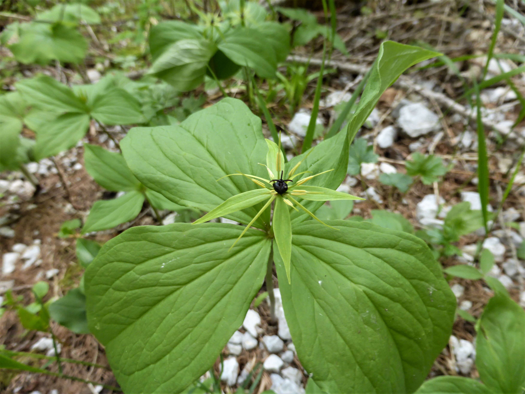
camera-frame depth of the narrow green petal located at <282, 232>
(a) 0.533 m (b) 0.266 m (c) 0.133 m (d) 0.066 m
c
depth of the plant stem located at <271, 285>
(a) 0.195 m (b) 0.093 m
a
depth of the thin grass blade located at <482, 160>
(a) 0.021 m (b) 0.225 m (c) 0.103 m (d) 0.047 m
b
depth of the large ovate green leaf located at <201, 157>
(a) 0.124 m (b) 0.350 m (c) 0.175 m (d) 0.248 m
c
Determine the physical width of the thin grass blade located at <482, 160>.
0.006 m
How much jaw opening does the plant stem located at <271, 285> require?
0.004 m
